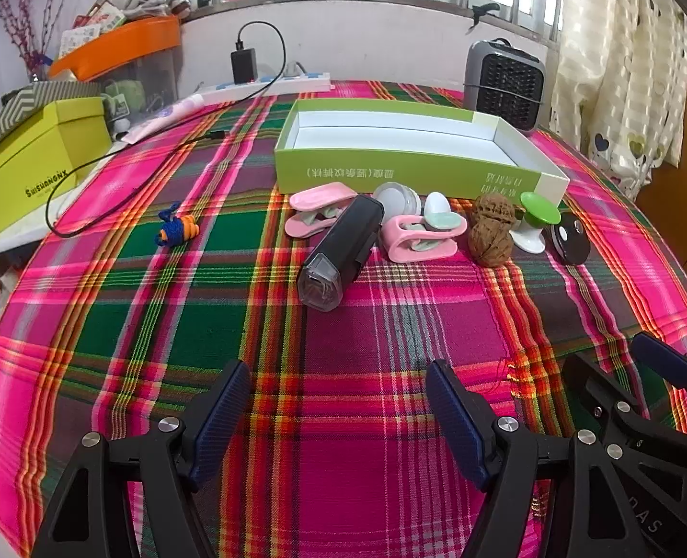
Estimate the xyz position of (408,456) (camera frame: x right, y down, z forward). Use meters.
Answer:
(0.027, 0.072, 0.102)

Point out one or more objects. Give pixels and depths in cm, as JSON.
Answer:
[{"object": "plaid worktop", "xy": [362, 326], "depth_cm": 14.3}]

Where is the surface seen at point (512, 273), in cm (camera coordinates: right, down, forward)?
(10.9, -0.4, 16.9)

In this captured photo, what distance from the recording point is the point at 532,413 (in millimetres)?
111

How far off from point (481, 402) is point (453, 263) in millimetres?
105

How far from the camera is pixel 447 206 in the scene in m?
0.17

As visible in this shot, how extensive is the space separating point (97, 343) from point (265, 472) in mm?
124

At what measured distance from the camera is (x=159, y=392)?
11.4 cm

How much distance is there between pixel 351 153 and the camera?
188 millimetres

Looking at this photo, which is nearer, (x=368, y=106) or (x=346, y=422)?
(x=346, y=422)

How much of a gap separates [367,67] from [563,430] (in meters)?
0.70

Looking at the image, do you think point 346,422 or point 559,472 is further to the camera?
point 346,422

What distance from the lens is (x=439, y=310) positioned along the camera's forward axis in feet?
0.49

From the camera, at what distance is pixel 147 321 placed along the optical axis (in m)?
0.14

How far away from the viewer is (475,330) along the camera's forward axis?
0.464 ft

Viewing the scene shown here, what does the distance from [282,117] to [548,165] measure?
1.016ft

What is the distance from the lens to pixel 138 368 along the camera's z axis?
12.0cm

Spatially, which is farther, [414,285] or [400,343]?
[414,285]
